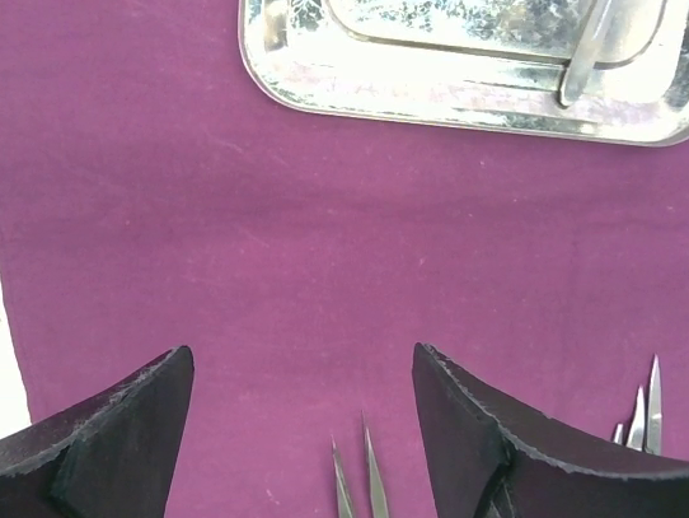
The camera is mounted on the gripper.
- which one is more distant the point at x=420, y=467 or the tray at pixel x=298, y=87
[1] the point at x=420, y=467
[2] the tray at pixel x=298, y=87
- 1
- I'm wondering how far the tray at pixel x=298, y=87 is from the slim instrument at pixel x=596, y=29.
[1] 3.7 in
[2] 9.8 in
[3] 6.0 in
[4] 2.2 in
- 3
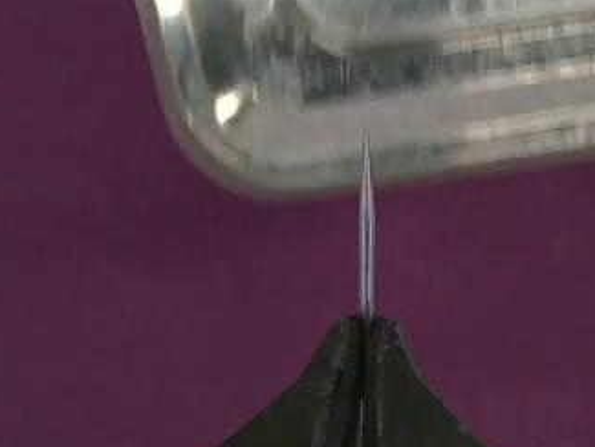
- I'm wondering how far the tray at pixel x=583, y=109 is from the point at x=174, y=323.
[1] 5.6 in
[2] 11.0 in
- 1
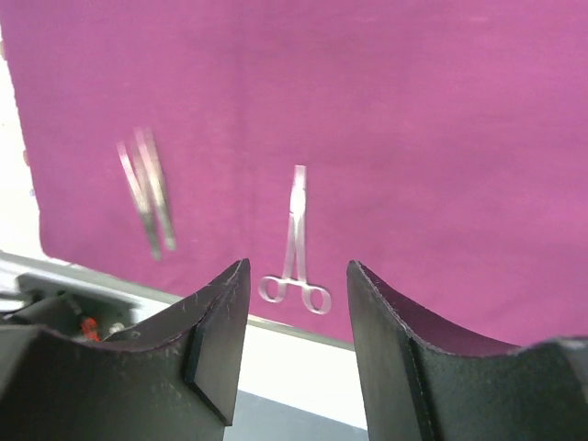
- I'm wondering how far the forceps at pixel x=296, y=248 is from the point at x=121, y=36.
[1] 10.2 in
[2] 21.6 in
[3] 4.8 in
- 1
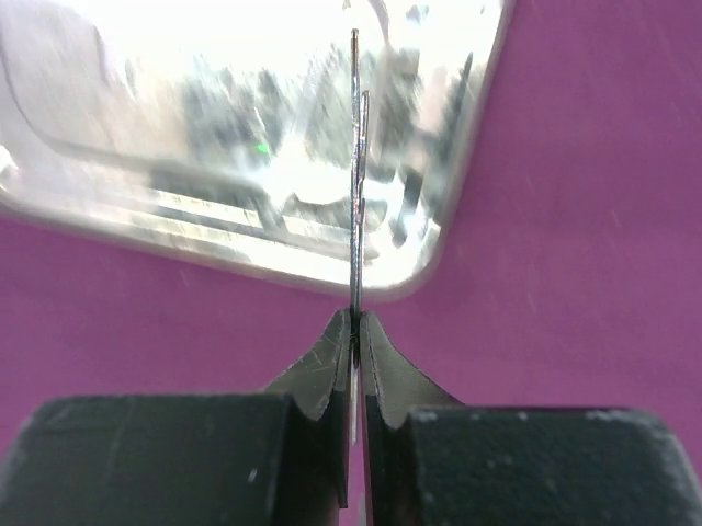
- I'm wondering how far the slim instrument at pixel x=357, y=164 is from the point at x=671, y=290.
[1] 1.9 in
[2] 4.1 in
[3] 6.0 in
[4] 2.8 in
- 3
